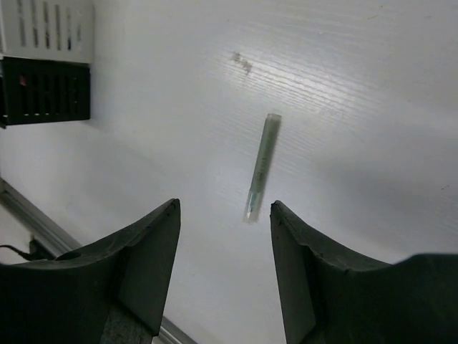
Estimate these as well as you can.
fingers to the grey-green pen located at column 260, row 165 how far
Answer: 5.6 in.
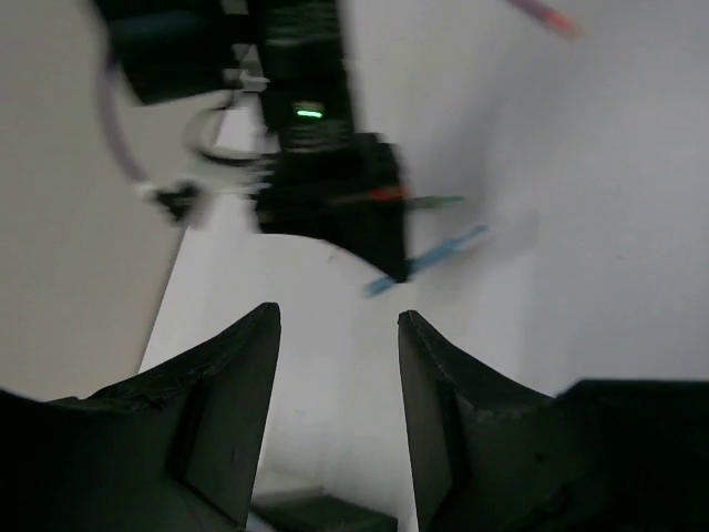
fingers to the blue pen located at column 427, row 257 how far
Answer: 7.9 in.
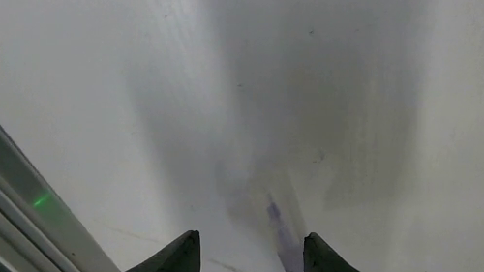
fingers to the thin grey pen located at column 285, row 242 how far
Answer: 1.3 in.
